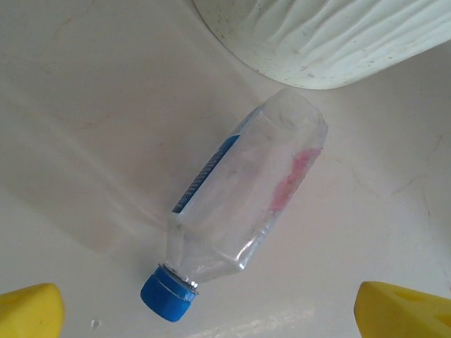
1. Measured perpendicular to the gripper's pointing axis, is the bottle at x=222, y=217 at most 0.01 m away? (Y/N)
N
2. which way do i move the gripper sideways to get away from the blue cap at x=166, y=294?
Right
3. From the blue cap at x=166, y=294, is the bottle at x=222, y=217 down or up in the frame?
Up
